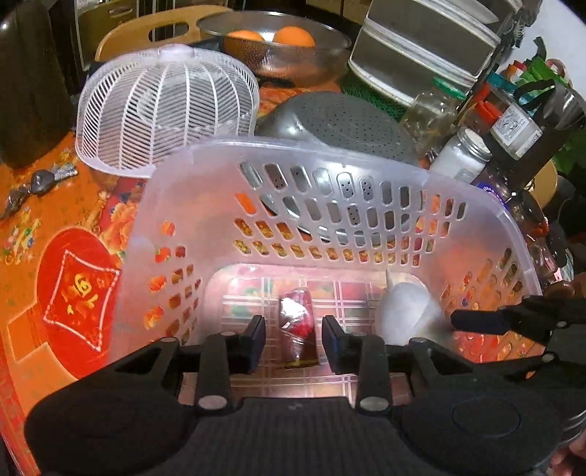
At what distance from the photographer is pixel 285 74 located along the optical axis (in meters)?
0.395

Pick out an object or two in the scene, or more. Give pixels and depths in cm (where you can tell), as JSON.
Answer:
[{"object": "translucent white plastic basket", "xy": [330, 157], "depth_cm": 16.3}, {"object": "upturned metal colander", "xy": [341, 117], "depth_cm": 29.0}, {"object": "red wrapped packet", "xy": [297, 331], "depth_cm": 20.7}, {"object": "white mesh food cover", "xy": [165, 110]}]

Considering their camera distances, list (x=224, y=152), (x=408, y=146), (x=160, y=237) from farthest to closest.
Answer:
1. (x=408, y=146)
2. (x=224, y=152)
3. (x=160, y=237)

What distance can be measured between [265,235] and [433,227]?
0.152 meters

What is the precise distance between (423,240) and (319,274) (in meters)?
0.108

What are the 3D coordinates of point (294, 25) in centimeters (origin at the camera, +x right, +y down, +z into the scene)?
(0.3, -53.8, 45.7)

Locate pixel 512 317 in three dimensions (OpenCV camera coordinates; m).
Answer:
(0.158, 0.042, 0.145)

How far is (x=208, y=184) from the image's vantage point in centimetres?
15.7

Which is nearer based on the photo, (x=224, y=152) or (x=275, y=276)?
(x=224, y=152)

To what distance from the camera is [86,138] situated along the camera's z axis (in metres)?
0.187

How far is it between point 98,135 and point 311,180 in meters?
0.199

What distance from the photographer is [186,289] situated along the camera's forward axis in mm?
169

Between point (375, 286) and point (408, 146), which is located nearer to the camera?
point (375, 286)

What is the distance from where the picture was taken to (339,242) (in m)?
0.236

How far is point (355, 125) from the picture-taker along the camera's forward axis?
0.289 meters

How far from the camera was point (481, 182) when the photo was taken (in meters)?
0.300

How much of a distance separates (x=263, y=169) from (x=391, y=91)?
1.195 ft

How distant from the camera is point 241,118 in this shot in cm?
24.6
